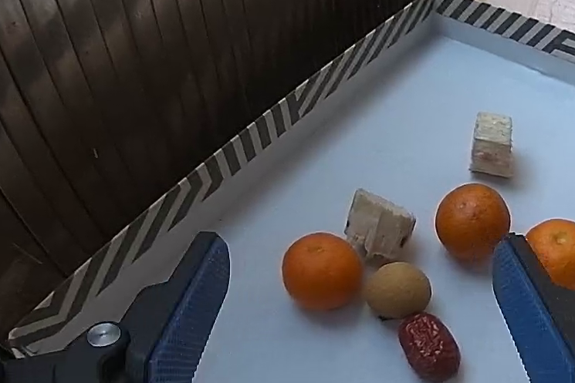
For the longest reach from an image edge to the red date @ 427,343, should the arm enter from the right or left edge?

left

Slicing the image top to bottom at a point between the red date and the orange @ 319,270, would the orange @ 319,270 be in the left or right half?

left

